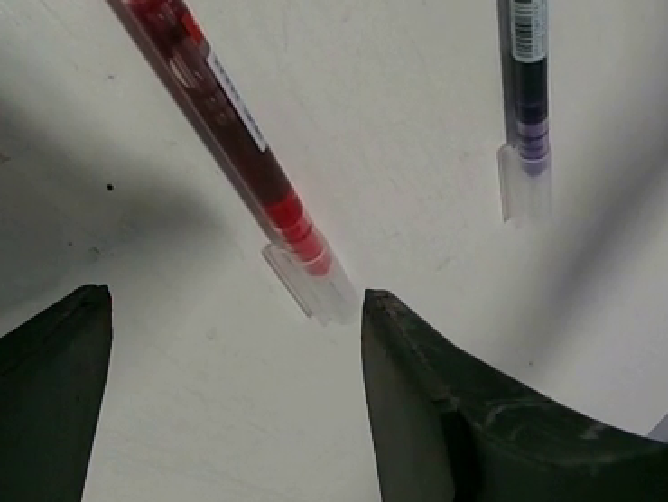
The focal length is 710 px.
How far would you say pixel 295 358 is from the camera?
9.26 inches

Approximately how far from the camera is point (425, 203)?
0.228 meters

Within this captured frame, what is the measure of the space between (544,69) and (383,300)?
0.367 feet

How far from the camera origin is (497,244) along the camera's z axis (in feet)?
0.918

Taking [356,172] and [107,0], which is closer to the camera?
[107,0]

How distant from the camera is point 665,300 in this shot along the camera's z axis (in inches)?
19.65

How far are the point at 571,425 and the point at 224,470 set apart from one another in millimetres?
191

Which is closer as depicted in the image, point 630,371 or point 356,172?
point 356,172

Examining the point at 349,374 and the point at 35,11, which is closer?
the point at 35,11

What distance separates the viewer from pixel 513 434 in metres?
0.075

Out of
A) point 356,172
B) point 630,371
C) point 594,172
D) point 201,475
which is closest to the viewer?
point 356,172

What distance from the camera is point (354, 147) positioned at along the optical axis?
0.189m

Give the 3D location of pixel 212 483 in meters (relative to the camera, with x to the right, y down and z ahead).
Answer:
(-0.043, 0.082, 0.250)

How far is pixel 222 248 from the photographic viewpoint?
179mm

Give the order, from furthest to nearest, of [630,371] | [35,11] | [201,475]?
[630,371]
[201,475]
[35,11]

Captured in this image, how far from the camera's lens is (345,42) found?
6.44 inches

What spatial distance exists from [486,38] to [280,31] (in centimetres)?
7.3

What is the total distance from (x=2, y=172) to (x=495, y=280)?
21.6 cm

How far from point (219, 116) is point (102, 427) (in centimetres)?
9.9

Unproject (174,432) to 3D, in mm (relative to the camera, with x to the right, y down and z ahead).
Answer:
(-49, 56, 216)

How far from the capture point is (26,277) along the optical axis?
0.144m

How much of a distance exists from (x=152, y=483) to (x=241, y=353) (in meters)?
0.055

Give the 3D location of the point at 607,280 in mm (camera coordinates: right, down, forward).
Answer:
(145, 16, 396)
